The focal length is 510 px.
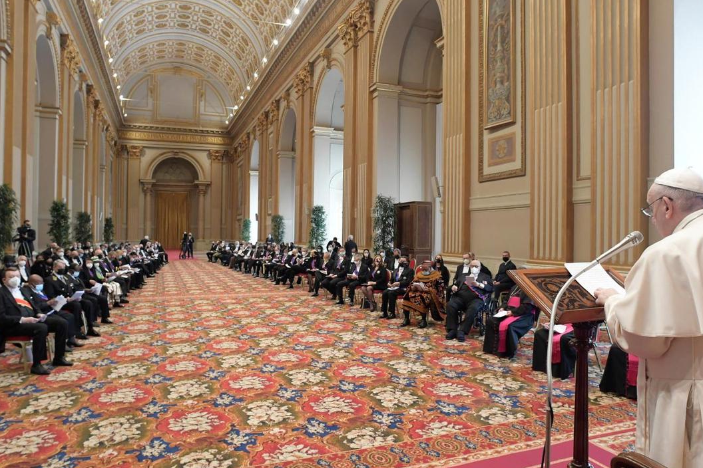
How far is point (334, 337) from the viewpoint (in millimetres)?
6802

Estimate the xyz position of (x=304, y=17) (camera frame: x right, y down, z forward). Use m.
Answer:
(-1.66, -7.71, 17.92)

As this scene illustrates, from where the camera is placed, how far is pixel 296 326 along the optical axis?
7.55 m

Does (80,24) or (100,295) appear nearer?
(100,295)

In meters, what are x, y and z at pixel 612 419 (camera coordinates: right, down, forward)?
(1.96, 1.39, 3.77)

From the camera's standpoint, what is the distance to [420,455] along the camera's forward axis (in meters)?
3.18

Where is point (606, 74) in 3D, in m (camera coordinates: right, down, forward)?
(3.38, -2.13, 6.59)

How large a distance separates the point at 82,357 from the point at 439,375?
13.0 feet

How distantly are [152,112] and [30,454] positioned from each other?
111 ft

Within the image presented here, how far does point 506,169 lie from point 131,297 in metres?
8.24

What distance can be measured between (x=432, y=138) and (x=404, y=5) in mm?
3517

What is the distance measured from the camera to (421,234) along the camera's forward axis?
12860 mm

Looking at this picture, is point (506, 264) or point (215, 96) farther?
point (215, 96)

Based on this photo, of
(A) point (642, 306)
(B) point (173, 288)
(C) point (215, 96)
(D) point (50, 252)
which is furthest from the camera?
(C) point (215, 96)

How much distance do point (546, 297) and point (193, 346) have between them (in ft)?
16.5

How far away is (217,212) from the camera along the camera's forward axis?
3604cm

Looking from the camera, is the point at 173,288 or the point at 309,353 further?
the point at 173,288

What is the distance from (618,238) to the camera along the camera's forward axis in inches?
251

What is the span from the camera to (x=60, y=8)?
48.8ft

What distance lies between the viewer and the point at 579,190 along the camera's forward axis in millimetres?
7197

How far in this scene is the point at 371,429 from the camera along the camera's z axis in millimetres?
3616

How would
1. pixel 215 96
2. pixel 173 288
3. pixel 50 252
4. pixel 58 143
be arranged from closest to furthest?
pixel 50 252 → pixel 173 288 → pixel 58 143 → pixel 215 96

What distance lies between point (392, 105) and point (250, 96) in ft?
51.5
